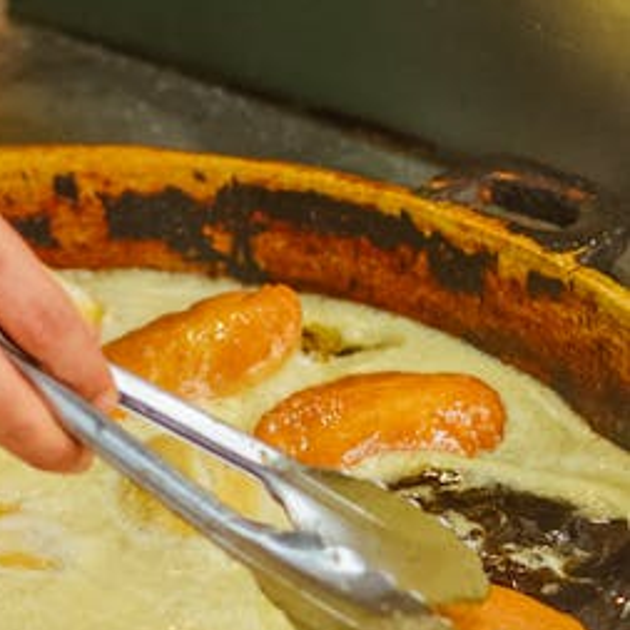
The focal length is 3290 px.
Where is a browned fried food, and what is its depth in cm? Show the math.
Position in the image: (384, 417)
Opposite edges: (255, 429), (504, 407)
Apparent span = √((504 - 255)² + (429 - 407)²) = 250 px
Actual span ≈ 9.3 cm
Distance = focal length · actual span / apparent span = 3290 · 9.3 / 250 = 122.4 cm
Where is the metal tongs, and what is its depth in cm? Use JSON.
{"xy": [324, 546], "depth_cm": 101.6}
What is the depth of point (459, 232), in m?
1.27
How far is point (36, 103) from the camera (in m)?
1.56
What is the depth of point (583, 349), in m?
1.23
